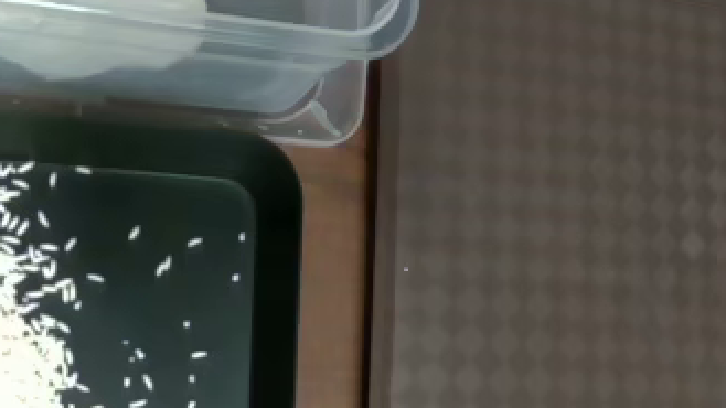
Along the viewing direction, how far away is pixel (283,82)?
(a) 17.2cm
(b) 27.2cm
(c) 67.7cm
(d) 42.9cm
b
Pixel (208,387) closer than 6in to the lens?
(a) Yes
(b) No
b
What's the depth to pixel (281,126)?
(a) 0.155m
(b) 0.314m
b
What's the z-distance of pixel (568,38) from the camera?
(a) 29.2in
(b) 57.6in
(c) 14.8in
c
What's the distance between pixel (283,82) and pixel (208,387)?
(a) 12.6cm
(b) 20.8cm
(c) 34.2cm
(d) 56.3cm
a
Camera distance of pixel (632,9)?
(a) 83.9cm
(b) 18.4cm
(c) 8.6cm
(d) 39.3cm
d
